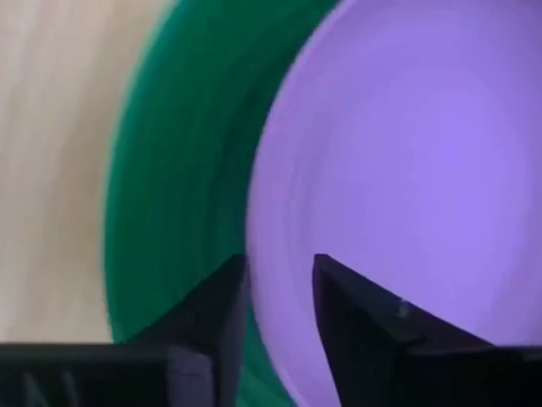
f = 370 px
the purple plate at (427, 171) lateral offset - 2.7in to the right
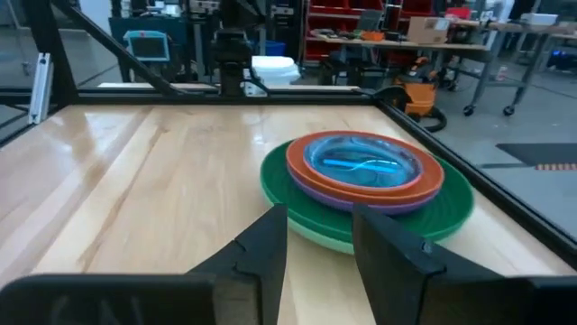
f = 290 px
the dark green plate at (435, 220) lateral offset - 5.7in to the right
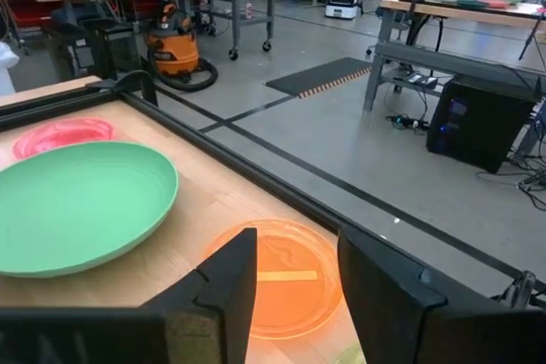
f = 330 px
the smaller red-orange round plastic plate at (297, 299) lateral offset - 1.0in to the right
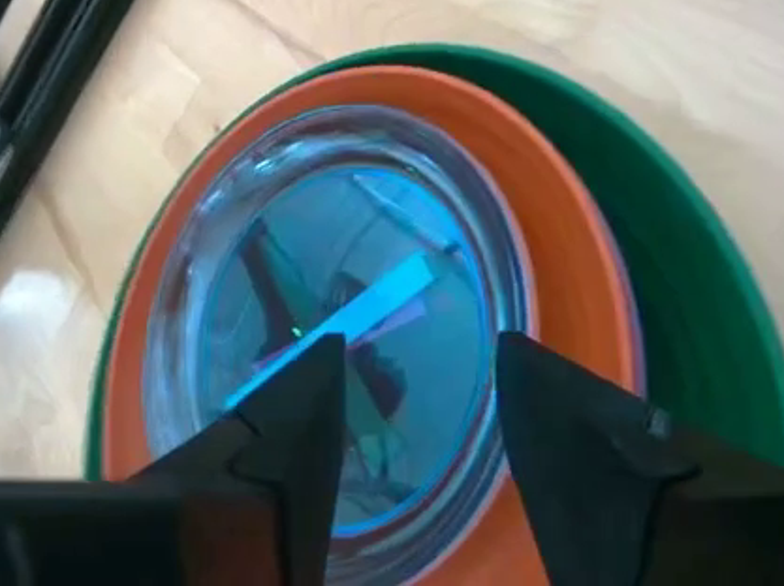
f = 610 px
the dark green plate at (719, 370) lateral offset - 2.4in to the right
